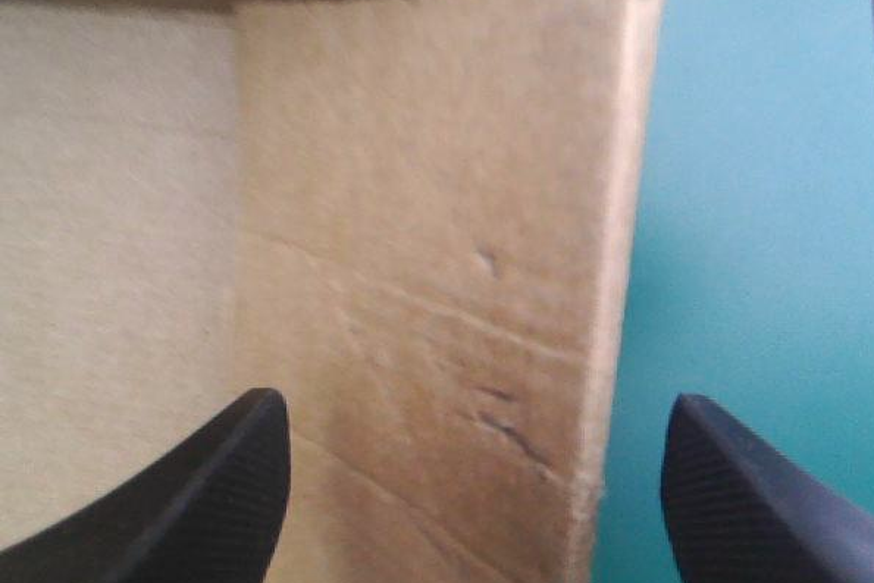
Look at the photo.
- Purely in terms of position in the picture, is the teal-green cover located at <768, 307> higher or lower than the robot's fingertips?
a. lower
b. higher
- b. higher
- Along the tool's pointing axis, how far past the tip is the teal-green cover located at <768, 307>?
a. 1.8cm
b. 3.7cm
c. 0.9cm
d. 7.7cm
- d. 7.7cm
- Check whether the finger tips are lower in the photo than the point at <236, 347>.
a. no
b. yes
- b. yes
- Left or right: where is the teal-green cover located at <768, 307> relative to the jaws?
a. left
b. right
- b. right
